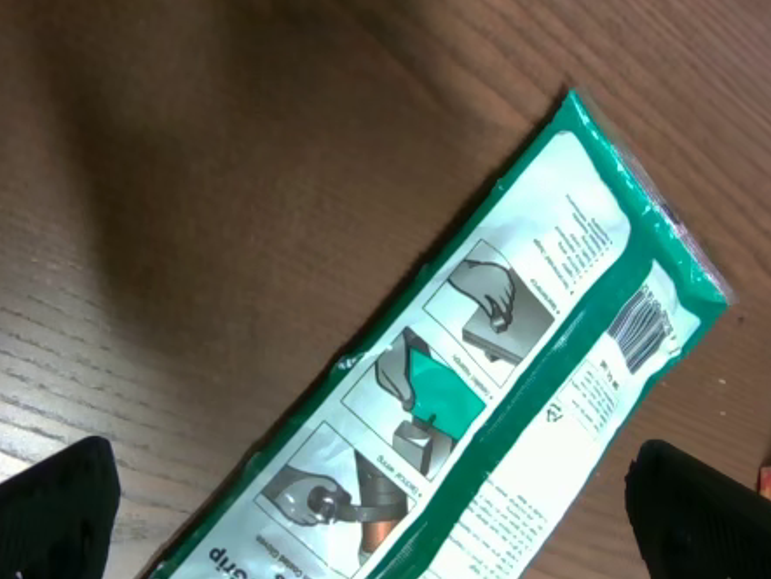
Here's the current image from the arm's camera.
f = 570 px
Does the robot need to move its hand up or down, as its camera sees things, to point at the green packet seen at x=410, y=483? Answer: down
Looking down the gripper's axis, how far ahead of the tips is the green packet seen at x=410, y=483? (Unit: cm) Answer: 9.2 cm
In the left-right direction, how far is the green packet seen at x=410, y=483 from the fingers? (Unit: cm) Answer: right 1.8 cm
